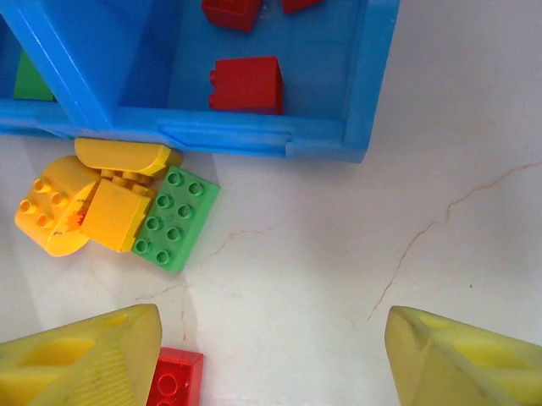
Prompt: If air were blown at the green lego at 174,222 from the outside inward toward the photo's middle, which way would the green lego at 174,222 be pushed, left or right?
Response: Right

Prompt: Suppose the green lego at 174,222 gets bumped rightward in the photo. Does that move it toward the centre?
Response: Yes

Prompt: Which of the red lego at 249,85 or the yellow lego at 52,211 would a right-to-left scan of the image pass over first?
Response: The red lego

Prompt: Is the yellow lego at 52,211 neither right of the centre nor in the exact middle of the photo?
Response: Yes

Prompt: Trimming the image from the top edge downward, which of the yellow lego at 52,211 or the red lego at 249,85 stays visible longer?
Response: The yellow lego

